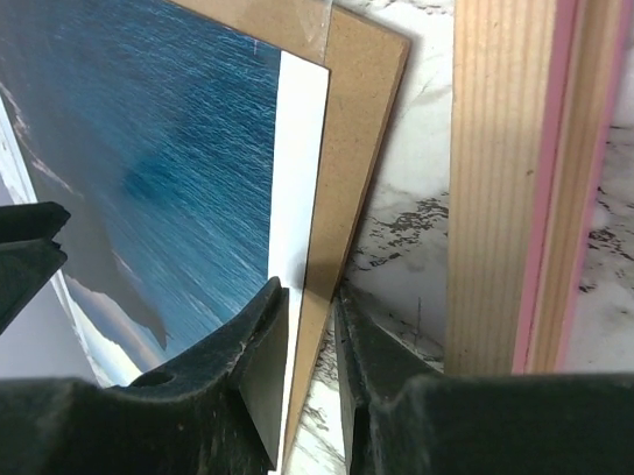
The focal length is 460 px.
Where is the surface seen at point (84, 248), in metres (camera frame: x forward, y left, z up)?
(0.331, 0.167, -0.008)

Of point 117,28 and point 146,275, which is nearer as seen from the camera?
point 117,28

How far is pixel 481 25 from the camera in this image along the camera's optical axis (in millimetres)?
76

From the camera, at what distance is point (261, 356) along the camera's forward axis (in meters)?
0.104

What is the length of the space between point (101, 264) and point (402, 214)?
26.4cm

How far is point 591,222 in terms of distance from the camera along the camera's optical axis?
0.087m

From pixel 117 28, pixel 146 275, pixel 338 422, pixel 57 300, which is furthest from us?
pixel 57 300

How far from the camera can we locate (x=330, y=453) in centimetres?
20.8

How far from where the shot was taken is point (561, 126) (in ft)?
0.252

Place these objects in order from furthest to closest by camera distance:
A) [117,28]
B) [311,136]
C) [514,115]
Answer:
[117,28] > [311,136] > [514,115]

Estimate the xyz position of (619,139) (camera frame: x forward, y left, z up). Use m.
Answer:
(0.078, -0.053, 0.017)

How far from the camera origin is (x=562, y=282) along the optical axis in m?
0.090

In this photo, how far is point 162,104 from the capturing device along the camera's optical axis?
0.170 meters

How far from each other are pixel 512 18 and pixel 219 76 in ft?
0.303

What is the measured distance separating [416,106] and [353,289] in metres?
0.065

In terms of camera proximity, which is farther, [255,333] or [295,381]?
[295,381]

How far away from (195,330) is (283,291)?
121 millimetres

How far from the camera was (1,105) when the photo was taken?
1.069 feet

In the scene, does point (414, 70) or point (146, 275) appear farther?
point (146, 275)

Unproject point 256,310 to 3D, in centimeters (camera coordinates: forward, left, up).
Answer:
(11.5, 1.5, -1.8)

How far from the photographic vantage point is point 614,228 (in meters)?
0.085

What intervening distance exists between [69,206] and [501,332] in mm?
305

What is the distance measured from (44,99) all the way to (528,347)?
0.892ft
